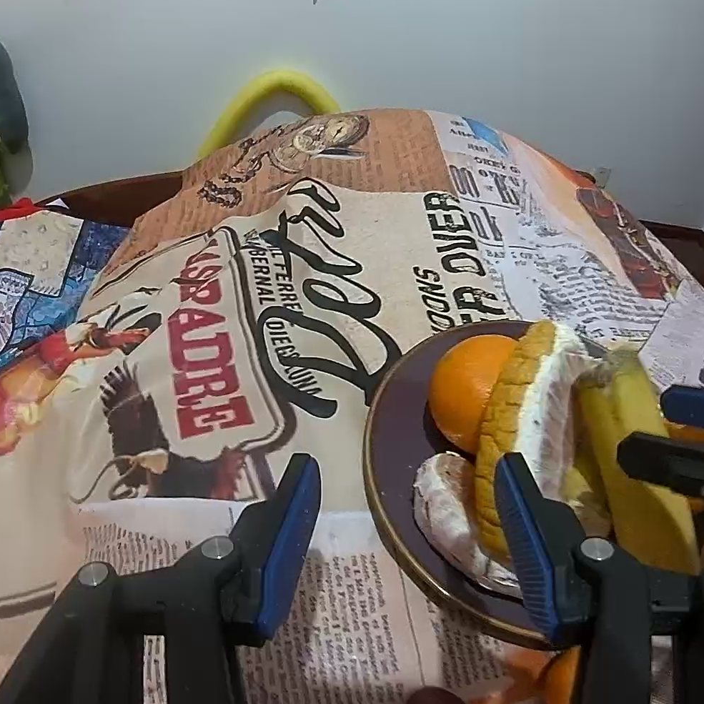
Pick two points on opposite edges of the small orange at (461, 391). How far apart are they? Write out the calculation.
True span ≈ 5.3 cm
Edges: (445, 436), (483, 334)
Span in pixels = √((483 - 445)² + (436 - 334)²) = 109 px
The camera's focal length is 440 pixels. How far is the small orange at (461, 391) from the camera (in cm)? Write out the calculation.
Distance = focal length · true span / span in pixels = 440 · 5.3 / 109 = 21.4 cm
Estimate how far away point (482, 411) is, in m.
0.195
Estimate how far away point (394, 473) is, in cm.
19.3
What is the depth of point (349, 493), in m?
0.193
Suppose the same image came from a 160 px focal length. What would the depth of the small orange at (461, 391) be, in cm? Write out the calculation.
Distance = focal length · true span / span in pixels = 160 · 5.3 / 109 = 7.8 cm
